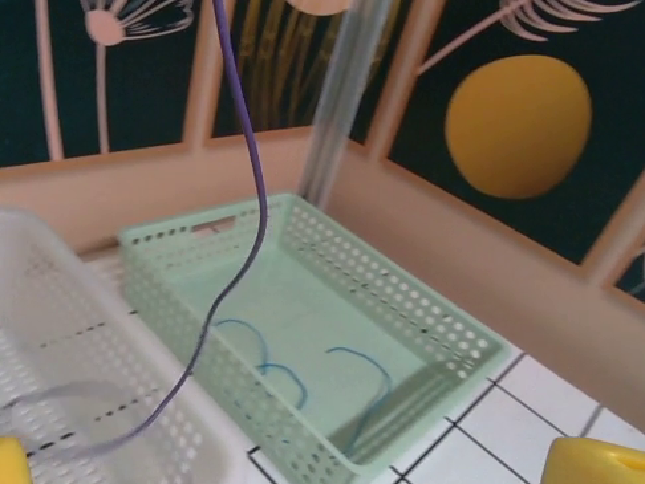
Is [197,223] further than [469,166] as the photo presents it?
No

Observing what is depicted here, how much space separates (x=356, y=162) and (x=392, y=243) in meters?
0.141

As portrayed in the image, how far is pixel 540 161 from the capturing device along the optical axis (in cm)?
67.8

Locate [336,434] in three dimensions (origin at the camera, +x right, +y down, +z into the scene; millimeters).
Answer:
(13, 178, 479)

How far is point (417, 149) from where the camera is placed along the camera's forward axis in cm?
78.1

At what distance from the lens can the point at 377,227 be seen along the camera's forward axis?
0.855 meters

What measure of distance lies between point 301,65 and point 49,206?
0.391m

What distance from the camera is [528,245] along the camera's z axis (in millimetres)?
710

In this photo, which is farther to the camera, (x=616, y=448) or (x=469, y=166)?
(x=469, y=166)

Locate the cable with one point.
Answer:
[255, 162]

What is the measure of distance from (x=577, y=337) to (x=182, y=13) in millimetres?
617

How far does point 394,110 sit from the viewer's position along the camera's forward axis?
2.595 ft

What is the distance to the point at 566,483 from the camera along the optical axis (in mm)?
90

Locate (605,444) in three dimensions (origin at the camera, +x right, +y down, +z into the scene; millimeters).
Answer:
(46, 33, 88)

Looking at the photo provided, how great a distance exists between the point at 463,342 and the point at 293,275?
22.4 cm

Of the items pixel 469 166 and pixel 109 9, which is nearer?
pixel 109 9

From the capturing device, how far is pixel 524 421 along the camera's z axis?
57.2 centimetres

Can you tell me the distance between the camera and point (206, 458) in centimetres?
32.4
